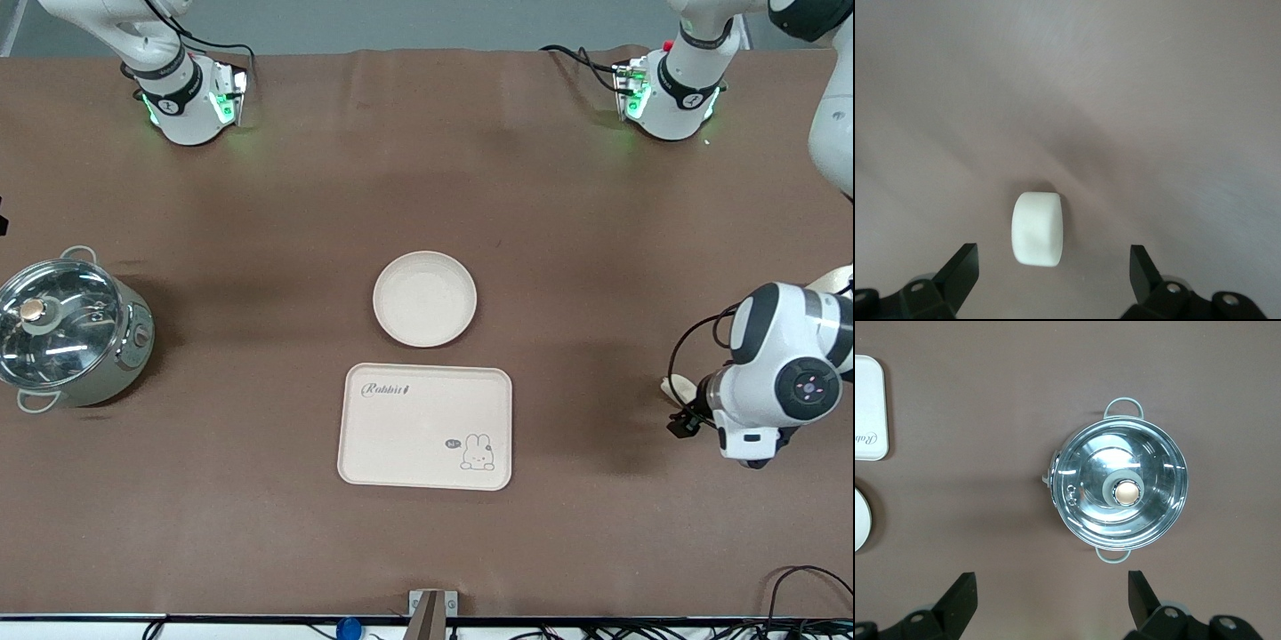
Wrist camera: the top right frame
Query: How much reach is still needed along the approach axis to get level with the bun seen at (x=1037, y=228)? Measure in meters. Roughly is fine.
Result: ~0.03 meters
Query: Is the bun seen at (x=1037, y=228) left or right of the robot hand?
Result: Left
